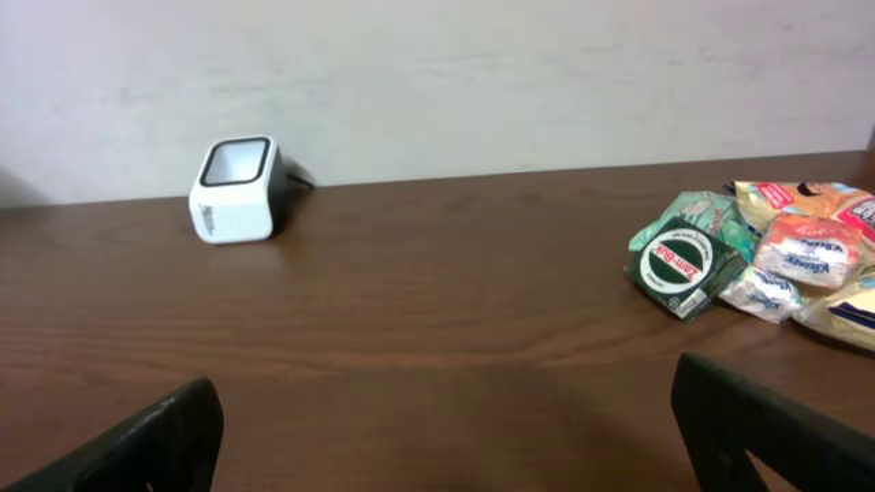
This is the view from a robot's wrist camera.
Prompt: Report the distance the red label @ (x=775, y=196) lies ahead of the fingertips along the gripper's heading.
A: 11.1 inches B: 19.6 inches
Response: A

Prompt: If you want to line up with the dark green Zam-Buk box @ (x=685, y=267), is it a left or a right move?
A: right B: left
Response: A

Prompt: Which way is the red label @ (x=775, y=196), left or right of the gripper jaws?
A: left B: right
Response: B

Prompt: I need the approach-axis distance from the fingertips to the dark green Zam-Buk box.
A: 4.8 inches B: 9.0 inches C: 2.5 inches
Response: B

